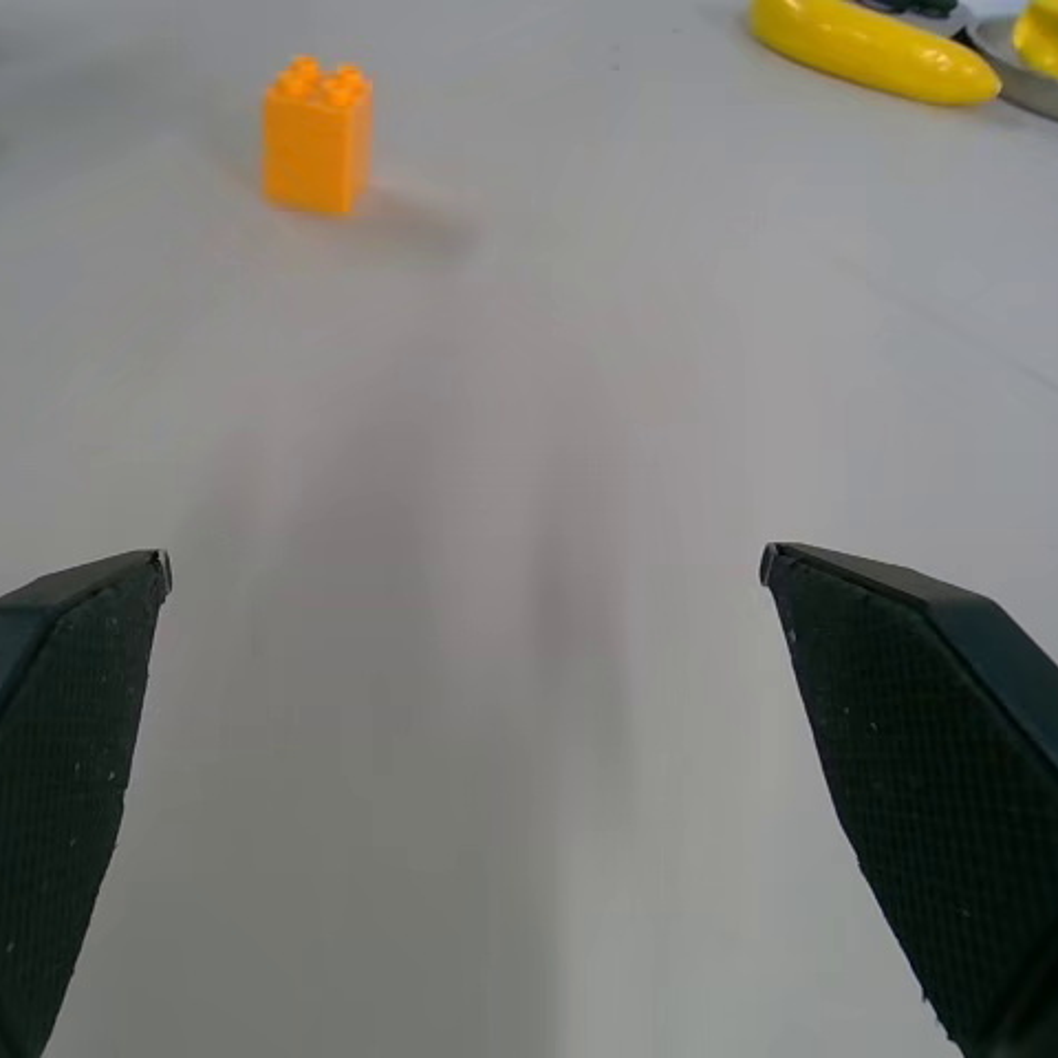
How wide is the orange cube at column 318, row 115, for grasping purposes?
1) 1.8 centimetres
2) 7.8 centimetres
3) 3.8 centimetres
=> 3
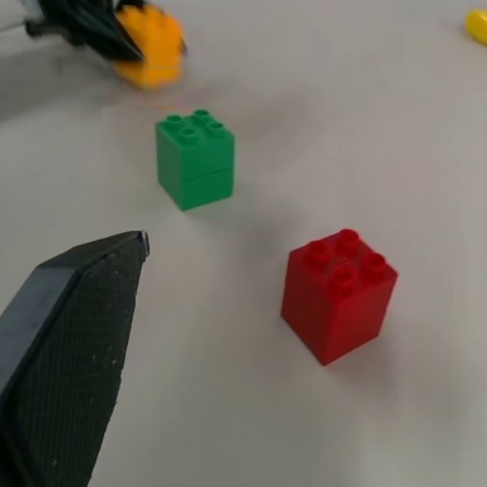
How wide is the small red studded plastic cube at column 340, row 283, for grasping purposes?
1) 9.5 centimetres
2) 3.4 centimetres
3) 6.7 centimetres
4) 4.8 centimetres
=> 4
